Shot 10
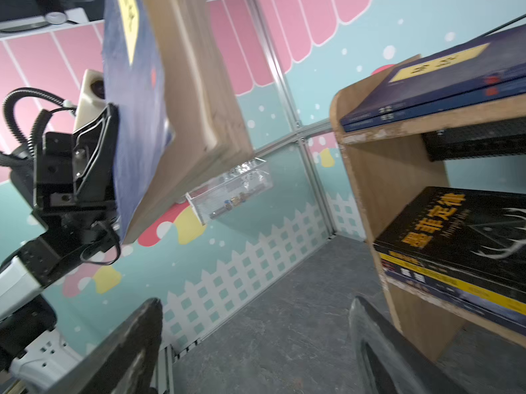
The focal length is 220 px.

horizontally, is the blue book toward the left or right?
right

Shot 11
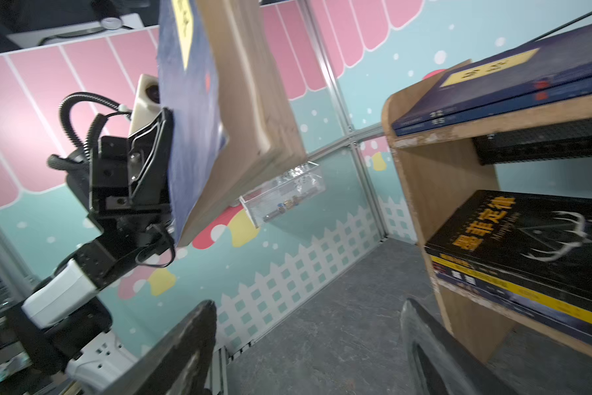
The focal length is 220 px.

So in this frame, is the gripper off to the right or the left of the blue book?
left

